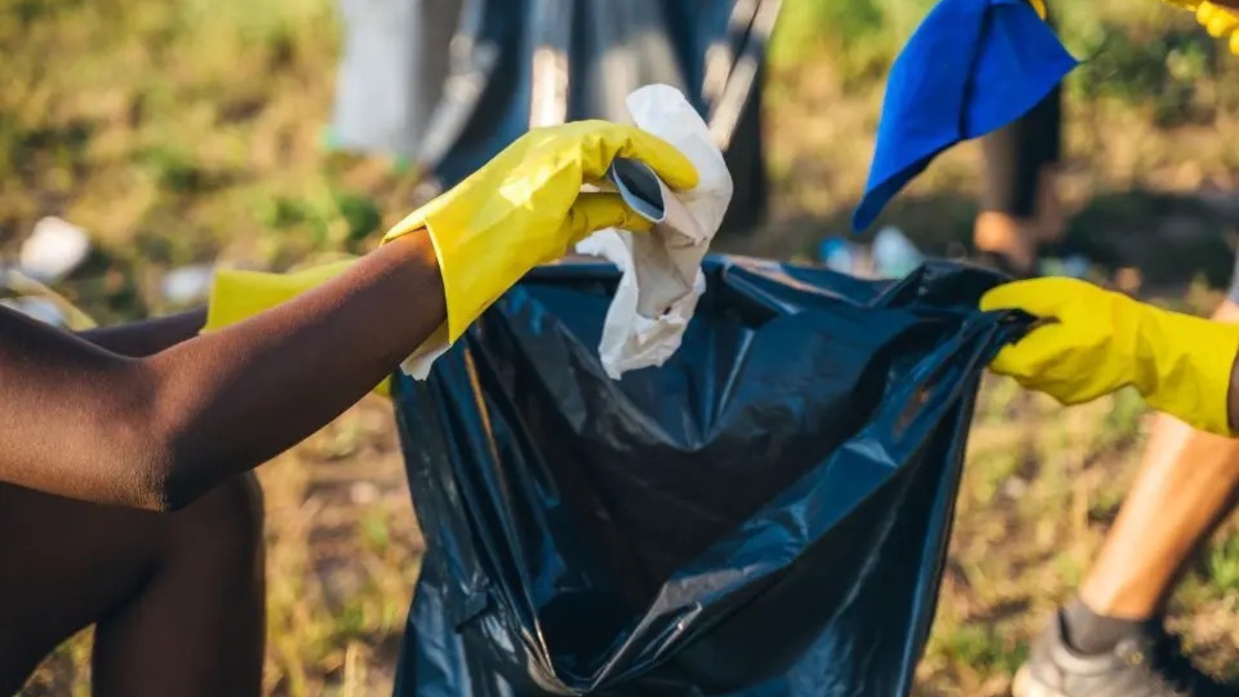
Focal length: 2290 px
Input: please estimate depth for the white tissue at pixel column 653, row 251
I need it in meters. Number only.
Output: 1.63
